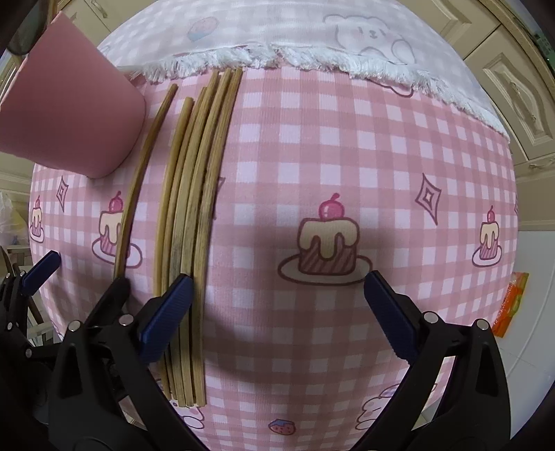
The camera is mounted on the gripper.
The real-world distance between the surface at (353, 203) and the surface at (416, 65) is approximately 14 cm.
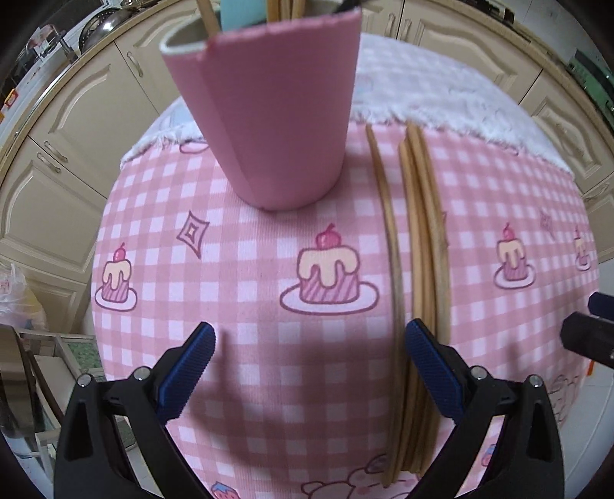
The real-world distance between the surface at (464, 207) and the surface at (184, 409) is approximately 24 cm.
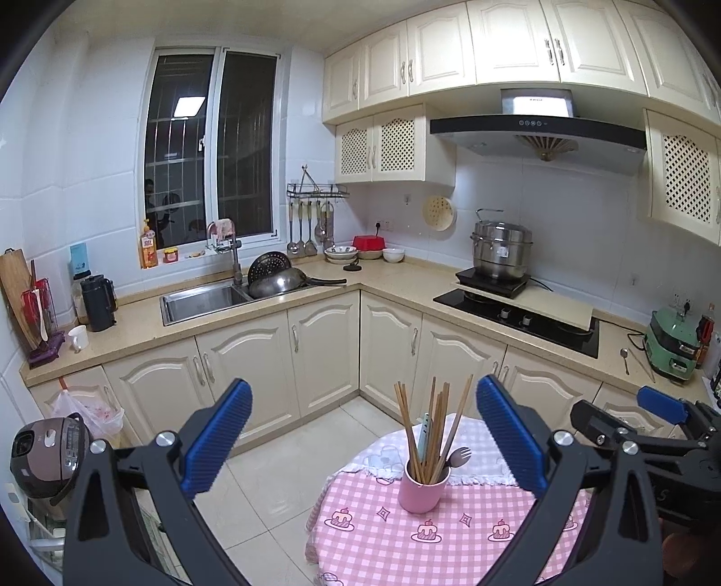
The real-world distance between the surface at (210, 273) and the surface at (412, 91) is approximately 147 cm.
